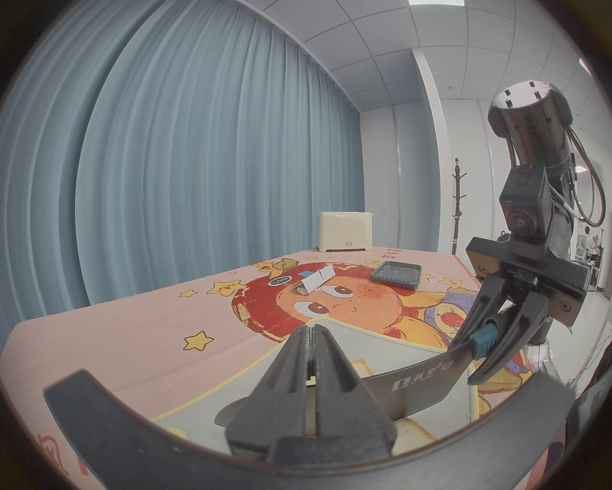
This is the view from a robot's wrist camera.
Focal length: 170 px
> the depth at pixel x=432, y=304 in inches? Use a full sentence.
Pixel x=432, y=304 sits 9.4in from the camera.
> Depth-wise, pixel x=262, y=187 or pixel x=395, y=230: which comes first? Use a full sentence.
In this photo, of pixel x=262, y=187 and pixel x=395, y=230, the one closer to the camera is pixel x=262, y=187.
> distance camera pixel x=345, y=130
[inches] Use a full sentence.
The distance from the camera to pixel x=345, y=130 is 81.2in.
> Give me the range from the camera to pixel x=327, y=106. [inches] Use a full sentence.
The range from the camera to pixel x=327, y=106 is 63.7in.
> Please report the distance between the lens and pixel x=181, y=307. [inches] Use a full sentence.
The estimated depth of pixel x=181, y=307 from the camera is 8.6in.
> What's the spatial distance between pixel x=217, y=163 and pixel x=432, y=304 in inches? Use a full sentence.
Pixel x=217, y=163 and pixel x=432, y=304 sit about 40.4in from each other.
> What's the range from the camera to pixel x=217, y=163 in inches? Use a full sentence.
Seen from the camera, pixel x=217, y=163 lies at a depth of 30.1in.
